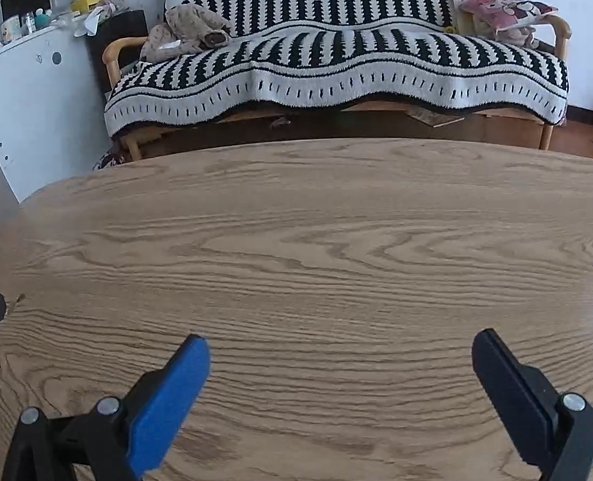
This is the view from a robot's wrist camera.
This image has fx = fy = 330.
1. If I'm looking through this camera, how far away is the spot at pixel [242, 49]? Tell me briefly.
The spot at pixel [242, 49] sits 0.903 m from the camera.
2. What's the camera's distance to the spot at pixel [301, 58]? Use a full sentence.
The spot at pixel [301, 58] lies at roughly 0.847 m from the camera.
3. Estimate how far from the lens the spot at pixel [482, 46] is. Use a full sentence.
The spot at pixel [482, 46] lies at roughly 0.753 m from the camera.
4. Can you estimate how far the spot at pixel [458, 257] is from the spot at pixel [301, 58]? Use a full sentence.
The real-world distance between the spot at pixel [301, 58] and the spot at pixel [458, 257] is approximately 0.825 m.
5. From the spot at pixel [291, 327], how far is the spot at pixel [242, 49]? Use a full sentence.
The distance separating the spot at pixel [291, 327] and the spot at pixel [242, 49] is roughly 0.970 m.
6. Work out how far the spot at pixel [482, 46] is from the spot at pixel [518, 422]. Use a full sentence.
distance from the spot at pixel [482, 46] to the spot at pixel [518, 422] is roughly 1.082 m
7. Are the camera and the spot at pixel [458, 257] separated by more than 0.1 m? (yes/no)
Yes
